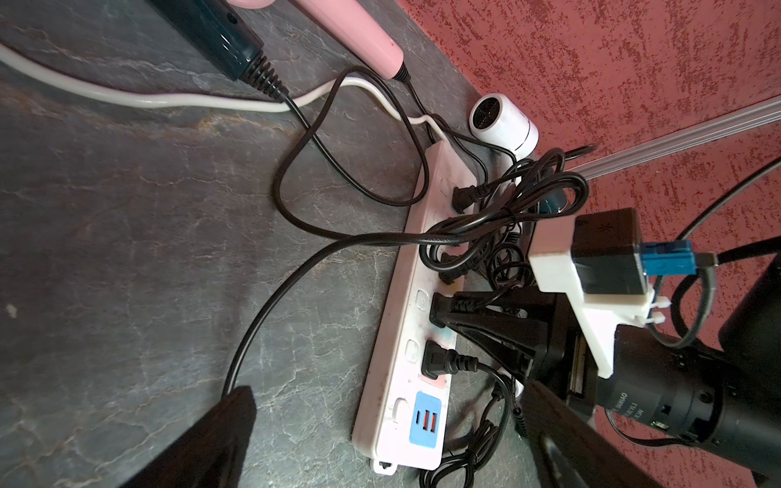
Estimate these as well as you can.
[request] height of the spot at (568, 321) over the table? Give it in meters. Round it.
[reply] 0.13
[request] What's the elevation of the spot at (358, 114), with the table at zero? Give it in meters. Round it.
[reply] 0.00
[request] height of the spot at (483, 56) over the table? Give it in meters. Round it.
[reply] 0.03
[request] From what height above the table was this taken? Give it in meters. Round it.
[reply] 0.19
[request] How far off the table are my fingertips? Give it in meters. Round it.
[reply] 0.12
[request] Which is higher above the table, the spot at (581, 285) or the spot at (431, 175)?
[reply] spot at (581, 285)
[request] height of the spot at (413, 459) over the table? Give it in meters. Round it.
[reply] 0.03
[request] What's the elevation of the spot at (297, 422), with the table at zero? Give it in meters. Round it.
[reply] 0.00
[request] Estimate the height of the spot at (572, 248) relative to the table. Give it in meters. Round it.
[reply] 0.16
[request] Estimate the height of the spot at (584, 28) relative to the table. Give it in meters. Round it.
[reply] 0.16
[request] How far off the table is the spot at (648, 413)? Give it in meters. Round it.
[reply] 0.16
